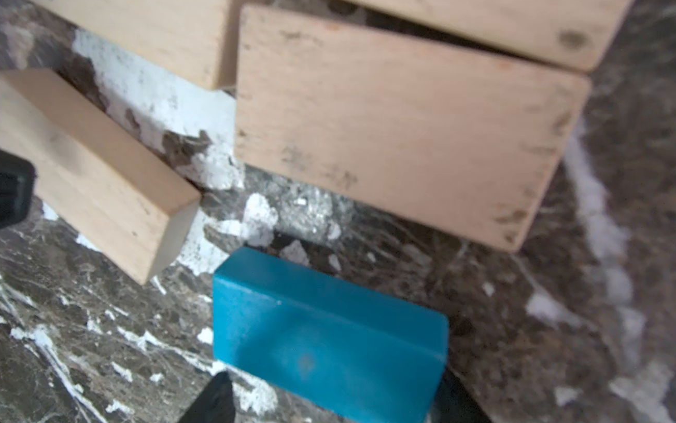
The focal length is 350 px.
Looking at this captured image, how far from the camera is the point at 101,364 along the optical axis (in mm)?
157

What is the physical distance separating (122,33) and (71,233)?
89 mm

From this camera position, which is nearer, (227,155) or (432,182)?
(432,182)

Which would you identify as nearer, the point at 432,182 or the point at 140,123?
the point at 432,182

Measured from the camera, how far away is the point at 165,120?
0.097 meters

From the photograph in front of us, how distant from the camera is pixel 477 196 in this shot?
0.062 metres

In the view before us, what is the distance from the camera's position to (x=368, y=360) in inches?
3.38

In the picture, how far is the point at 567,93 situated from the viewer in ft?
0.172

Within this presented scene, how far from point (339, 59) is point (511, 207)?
0.039 meters

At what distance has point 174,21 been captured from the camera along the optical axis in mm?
68

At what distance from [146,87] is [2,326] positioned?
166 mm

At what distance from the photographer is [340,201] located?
0.089m

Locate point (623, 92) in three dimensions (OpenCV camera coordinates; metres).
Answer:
(0.051, -0.020, 0.063)

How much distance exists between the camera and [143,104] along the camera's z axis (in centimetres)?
9.7

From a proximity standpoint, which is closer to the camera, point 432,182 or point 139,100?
point 432,182

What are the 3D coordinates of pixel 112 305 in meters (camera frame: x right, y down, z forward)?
(-0.089, 0.035, 0.138)

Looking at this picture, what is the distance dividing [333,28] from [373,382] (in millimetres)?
75

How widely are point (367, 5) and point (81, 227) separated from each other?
0.101 meters

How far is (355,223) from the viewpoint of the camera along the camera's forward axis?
90 mm

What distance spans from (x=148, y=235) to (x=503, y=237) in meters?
0.087

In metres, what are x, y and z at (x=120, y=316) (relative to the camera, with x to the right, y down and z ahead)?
(-0.087, 0.039, 0.139)
